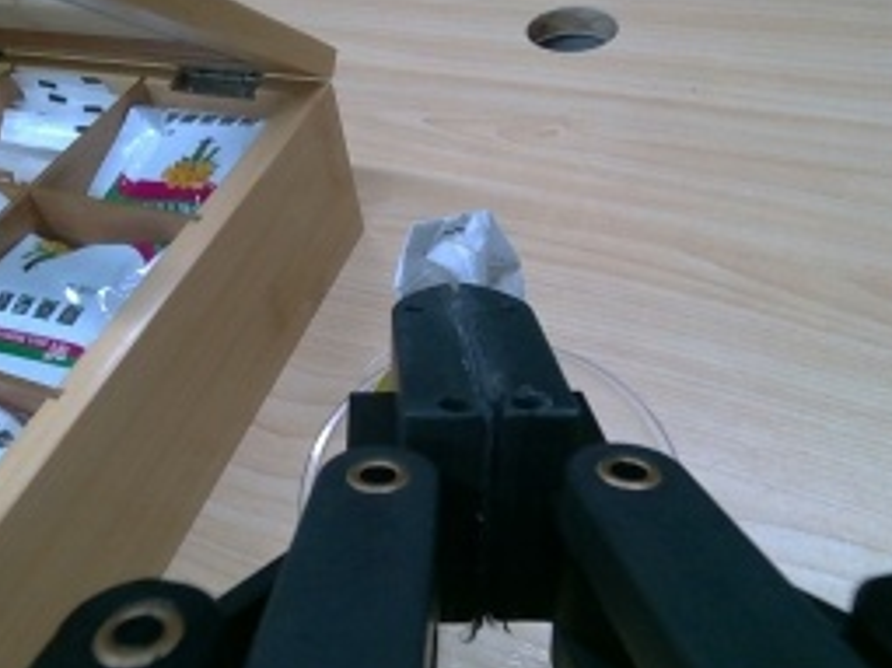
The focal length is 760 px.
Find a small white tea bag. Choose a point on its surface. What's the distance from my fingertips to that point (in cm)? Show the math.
Where the fingertips would meet: pixel (450, 337), depth ≈ 11.2 cm
Small white tea bag: pixel (456, 250), depth ≈ 17.0 cm
Forward = object depth - fingertip depth = 17.0 - 11.2 = 5.8 cm
Right of the fingertips ≈ 0.6 cm
Down from the fingertips ≈ -1.6 cm
Straight-line distance = √(forward² + right² + down²) = √(5.8² + 0.6² + (-1.6)²) = 6.0 cm
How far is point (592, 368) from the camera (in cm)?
26.8
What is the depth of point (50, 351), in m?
0.22
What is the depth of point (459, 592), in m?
0.08
